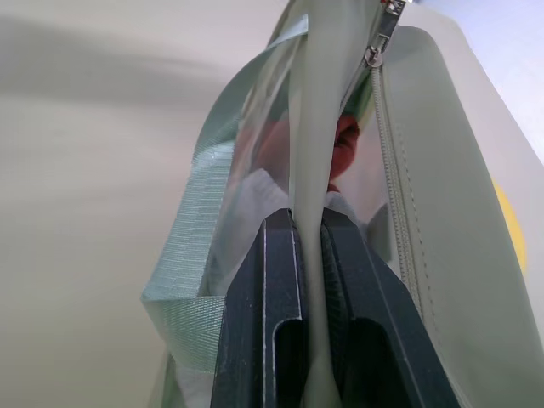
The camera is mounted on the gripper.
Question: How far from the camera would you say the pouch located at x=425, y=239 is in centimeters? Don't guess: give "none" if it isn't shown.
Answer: about 9.1 cm

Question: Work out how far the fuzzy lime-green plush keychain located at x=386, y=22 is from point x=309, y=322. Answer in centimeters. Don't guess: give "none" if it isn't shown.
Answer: none

